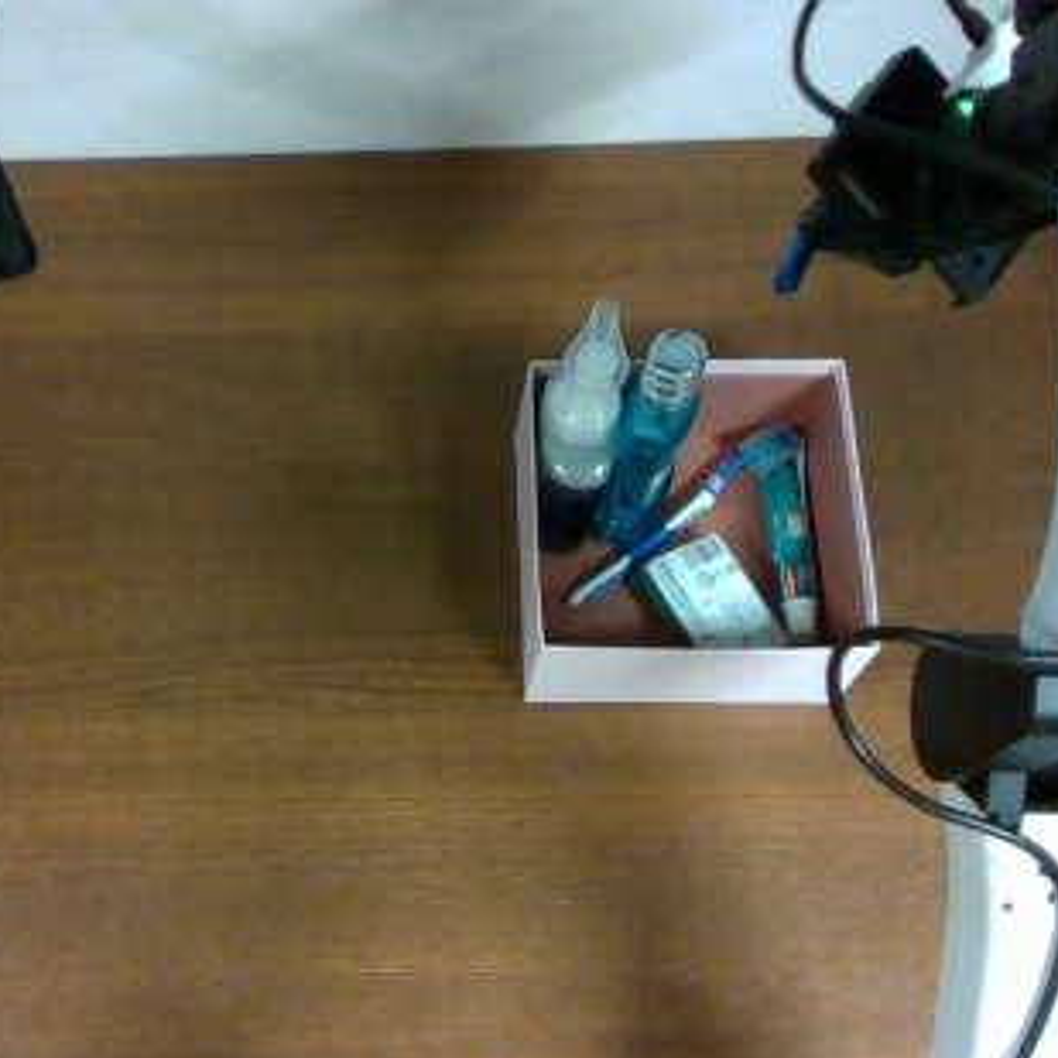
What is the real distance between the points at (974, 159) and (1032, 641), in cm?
20.5
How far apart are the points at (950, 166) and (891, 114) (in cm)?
4.6
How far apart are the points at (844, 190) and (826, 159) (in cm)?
1.7
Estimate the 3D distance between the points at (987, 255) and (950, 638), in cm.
19.2
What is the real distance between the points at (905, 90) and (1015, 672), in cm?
28.0
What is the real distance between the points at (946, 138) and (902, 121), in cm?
3.6
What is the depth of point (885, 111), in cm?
68.9
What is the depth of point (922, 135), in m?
0.679
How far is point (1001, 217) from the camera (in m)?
0.660
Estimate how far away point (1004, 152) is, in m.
0.632
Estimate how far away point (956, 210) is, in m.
0.670
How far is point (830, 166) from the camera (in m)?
0.693
